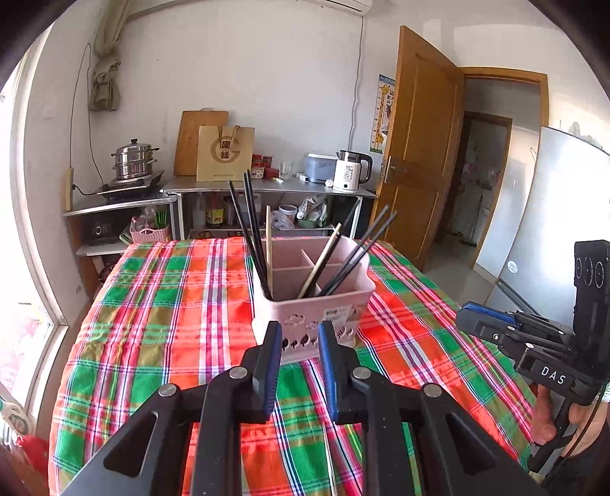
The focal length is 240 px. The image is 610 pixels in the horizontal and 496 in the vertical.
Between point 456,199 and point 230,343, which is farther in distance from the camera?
point 456,199

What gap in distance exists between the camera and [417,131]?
121.0 centimetres

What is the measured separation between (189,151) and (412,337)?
1.51m

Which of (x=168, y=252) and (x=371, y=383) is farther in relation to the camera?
(x=168, y=252)

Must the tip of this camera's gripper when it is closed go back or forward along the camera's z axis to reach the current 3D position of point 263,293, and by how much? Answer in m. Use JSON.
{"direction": "forward", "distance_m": 0.127}

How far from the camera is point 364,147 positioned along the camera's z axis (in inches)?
63.53

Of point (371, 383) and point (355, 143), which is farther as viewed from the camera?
point (355, 143)

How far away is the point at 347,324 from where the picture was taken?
0.31 m

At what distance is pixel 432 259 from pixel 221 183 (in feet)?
7.83

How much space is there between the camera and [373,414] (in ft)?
0.19

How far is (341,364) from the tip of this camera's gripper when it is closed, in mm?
50

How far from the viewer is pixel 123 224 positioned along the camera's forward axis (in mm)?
1045

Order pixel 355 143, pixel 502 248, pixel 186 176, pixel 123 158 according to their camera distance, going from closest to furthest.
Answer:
pixel 123 158 → pixel 186 176 → pixel 355 143 → pixel 502 248

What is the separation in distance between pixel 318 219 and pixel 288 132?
65.8cm

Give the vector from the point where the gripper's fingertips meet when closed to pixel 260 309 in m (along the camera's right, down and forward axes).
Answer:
(-0.051, 0.018, 0.156)

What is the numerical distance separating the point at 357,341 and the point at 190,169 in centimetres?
143.2

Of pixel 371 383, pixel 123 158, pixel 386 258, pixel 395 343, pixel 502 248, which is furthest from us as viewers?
pixel 502 248

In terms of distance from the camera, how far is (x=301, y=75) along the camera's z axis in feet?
3.96

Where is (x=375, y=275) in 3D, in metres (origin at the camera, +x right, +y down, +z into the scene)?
(0.175, 0.019, 0.543)

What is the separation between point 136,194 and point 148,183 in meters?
0.09

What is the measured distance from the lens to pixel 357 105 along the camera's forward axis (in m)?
1.41

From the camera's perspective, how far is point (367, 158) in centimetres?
120.6

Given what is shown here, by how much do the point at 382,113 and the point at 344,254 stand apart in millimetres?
1758

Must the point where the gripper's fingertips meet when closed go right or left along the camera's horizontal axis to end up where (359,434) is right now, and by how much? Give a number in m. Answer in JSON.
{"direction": "right", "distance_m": 0.067}

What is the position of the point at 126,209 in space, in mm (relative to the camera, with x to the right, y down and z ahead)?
(-1005, -328, 1029)

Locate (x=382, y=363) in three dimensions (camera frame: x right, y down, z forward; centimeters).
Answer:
(12.0, 14.5, 31.8)

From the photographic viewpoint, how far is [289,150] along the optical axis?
147.4 centimetres
